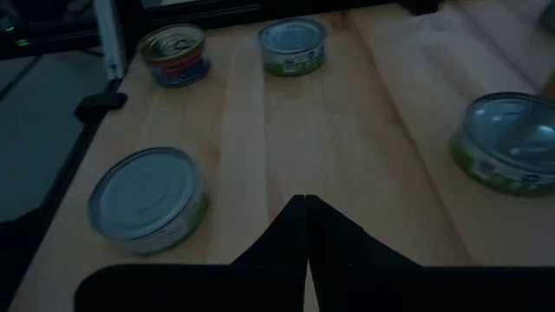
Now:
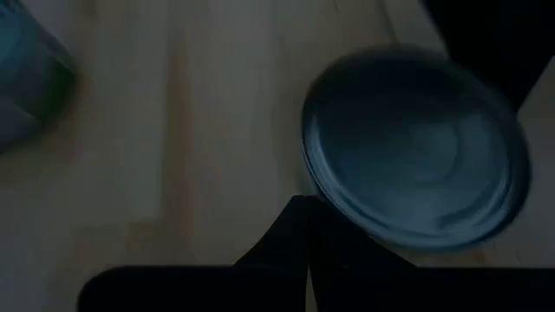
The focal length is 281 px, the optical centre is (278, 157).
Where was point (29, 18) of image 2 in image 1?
[194, 166]
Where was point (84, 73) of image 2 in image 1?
[214, 195]
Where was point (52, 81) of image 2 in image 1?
[201, 203]
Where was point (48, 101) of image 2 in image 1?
[198, 216]
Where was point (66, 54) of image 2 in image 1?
[203, 182]
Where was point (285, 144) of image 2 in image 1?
hidden
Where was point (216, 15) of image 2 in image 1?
[298, 153]
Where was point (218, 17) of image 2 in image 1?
[300, 155]
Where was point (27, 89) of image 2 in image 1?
[191, 210]
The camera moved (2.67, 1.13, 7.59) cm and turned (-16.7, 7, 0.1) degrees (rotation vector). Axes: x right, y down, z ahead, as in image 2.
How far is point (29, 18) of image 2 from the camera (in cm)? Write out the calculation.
In image 1: (194, 166)
Lens distortion: small
Corrected for the turn = (194, 166) rotated by (16.7, -7, -0.1) degrees = (151, 81)
Shift in x = 151 - 29 = 122 px
Pixels from centre = 151 - 278 = -127 px
Depth = (focal length × move right - pixels from centre × move ahead) / shift = (281 × 2.67 - (-127) × 7.59) / 122 = (750.27 - (-963.93)) / 122 = 1714.2 / 122 = 14.1 cm
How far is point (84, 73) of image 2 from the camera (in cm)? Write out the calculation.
In image 1: (214, 195)
Lens distortion: small
Corrected for the turn = (214, 195) rotated by (16.7, -7, -0.1) degrees = (176, 112)
Shift in x = 176 - 84 = 92 px
Pixels from centre = 176 - 278 = -102 px
Depth = (focal length × move right - pixels from centre × move ahead) / shift = (281 × 2.67 - (-102) × 7.59) / 92 = (750.27 - (-774.18)) / 92 = 1524.45 / 92 = 16.6 cm
